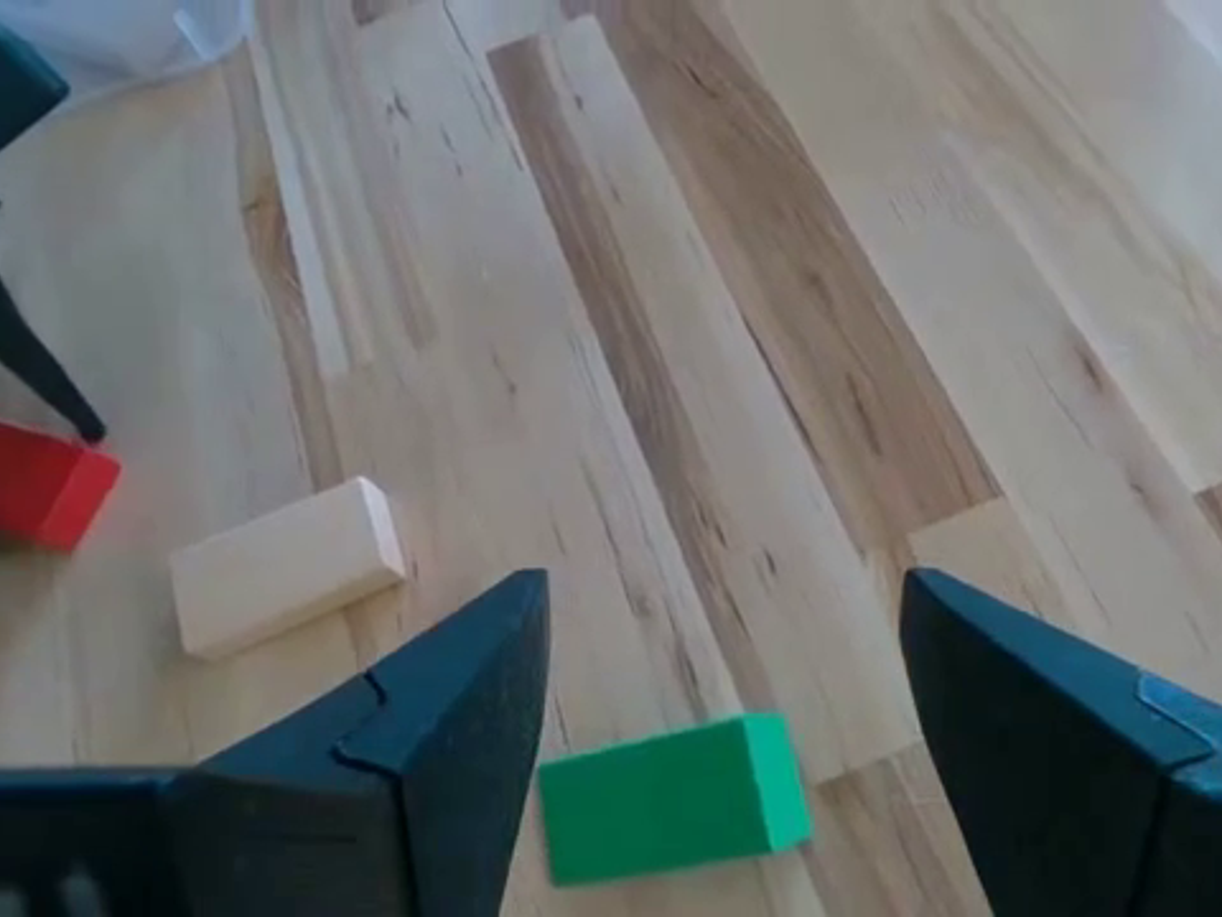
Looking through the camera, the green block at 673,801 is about 19.4 cm away.
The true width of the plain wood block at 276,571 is 3.2 cm.
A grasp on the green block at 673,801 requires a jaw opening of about 2.9 cm.
